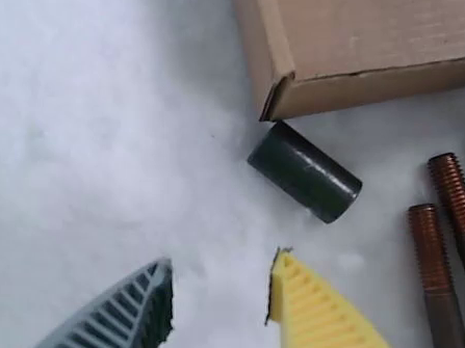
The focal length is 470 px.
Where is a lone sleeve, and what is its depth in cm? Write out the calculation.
Position in the image: (304, 172)
Opposite edges: (262, 139), (349, 206)
Size in the image = √((349 - 262)² + (206 - 139)²) = 110 px
True size ≈ 3.6 cm
Distance = focal length × true size / size in the image = 470 × 3.6 / 110 = 15.4 cm
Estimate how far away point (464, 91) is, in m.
0.173
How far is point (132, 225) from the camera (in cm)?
17.0
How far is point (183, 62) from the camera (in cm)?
17.8
